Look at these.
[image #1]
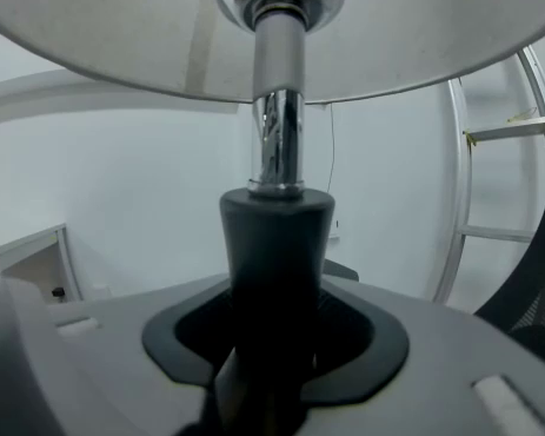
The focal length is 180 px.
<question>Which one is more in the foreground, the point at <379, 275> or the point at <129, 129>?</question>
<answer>The point at <129, 129>.</answer>
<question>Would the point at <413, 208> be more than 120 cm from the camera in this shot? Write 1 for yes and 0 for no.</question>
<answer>0</answer>
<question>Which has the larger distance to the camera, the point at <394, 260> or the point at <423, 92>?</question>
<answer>The point at <394, 260>.</answer>
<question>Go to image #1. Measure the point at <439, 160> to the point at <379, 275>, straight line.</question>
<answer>76.0 cm.</answer>
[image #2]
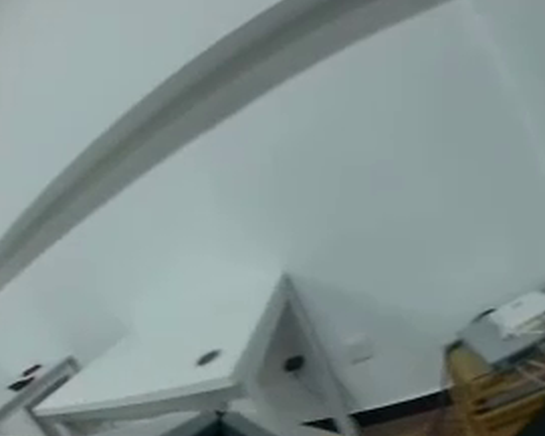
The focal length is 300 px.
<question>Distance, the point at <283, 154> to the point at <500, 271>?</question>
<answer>79.8 cm.</answer>
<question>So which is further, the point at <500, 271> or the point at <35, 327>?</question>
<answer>The point at <35, 327>.</answer>
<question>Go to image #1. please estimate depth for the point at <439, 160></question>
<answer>64.6 cm.</answer>
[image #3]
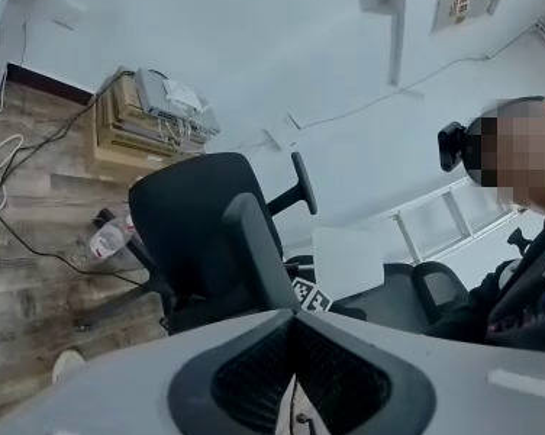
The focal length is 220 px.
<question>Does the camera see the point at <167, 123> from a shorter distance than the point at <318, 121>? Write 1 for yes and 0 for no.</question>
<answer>1</answer>
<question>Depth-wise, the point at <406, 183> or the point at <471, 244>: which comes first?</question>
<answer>The point at <471, 244>.</answer>
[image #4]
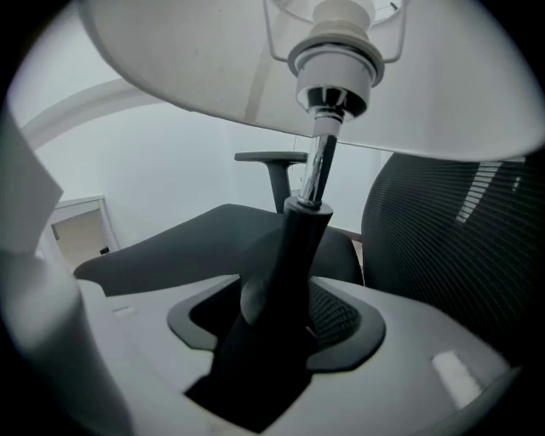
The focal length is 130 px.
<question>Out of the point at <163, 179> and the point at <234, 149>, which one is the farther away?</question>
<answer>The point at <234, 149>.</answer>
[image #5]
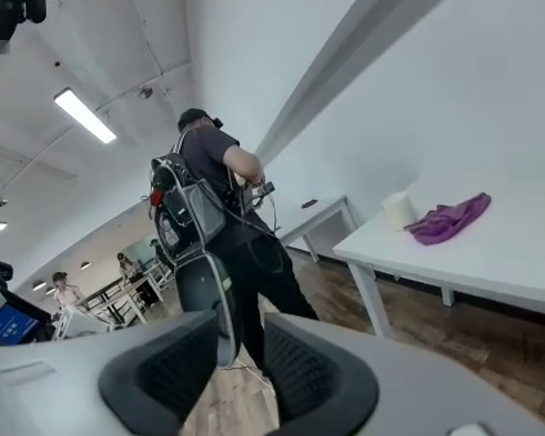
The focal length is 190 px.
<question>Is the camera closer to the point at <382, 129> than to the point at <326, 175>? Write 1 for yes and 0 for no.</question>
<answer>1</answer>
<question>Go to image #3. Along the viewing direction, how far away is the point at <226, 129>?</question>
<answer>132.8 cm.</answer>
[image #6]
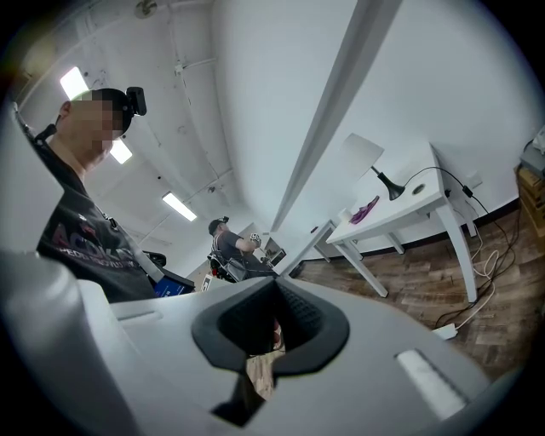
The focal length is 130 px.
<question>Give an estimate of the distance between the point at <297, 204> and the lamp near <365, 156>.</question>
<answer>162.2 cm.</answer>
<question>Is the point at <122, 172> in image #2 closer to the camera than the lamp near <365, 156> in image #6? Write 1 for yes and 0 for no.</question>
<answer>0</answer>
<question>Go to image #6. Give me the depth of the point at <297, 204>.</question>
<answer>209.1 cm.</answer>
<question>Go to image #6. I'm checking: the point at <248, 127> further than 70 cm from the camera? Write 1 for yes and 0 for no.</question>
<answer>1</answer>
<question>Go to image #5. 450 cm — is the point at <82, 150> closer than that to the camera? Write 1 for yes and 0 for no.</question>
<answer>1</answer>
